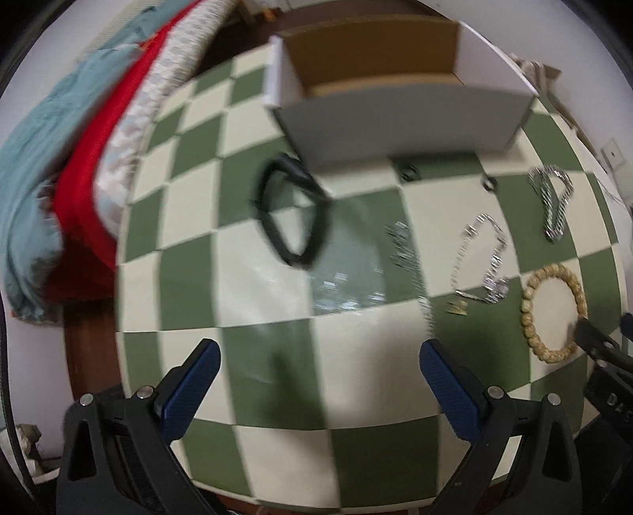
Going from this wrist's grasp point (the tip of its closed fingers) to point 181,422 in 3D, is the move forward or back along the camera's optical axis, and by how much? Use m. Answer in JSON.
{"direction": "back", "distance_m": 0.065}

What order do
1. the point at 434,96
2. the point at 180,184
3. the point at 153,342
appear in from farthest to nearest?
the point at 180,184, the point at 153,342, the point at 434,96

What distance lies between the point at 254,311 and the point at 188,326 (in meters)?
0.065

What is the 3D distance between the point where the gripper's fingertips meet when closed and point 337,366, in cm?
3.1

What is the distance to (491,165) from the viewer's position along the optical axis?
142 mm

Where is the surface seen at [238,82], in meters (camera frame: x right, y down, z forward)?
(-0.101, -0.234, 0.226)

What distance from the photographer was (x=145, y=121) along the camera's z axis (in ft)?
0.950

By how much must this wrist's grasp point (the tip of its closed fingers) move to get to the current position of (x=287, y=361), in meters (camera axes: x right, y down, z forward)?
(-0.020, 0.025, 0.019)

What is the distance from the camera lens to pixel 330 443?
132 millimetres

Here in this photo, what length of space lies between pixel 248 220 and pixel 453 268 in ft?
0.490

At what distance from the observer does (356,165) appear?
0.165 meters

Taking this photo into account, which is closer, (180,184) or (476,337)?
(476,337)

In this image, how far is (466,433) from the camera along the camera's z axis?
5.8 cm

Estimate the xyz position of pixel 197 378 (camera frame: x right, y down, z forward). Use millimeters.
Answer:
(-49, 44, 83)

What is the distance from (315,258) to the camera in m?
0.158

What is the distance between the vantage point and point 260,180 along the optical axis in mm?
170

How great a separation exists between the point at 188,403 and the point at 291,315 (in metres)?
0.091

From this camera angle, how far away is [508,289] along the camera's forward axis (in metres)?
0.125

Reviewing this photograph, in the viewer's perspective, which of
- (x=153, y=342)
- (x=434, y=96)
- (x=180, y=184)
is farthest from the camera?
(x=180, y=184)

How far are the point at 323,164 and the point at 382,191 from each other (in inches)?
1.93

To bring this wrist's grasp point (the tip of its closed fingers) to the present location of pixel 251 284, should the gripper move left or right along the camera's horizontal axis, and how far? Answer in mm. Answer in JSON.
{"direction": "left", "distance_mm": 47}

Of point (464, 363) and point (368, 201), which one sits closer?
point (464, 363)

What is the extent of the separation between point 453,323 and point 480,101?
5.18 inches

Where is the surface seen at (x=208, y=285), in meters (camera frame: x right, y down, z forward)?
(-0.085, 0.013, 0.174)

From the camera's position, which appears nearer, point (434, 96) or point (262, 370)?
point (434, 96)

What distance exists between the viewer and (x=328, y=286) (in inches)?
6.04

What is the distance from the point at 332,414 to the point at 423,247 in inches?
4.80
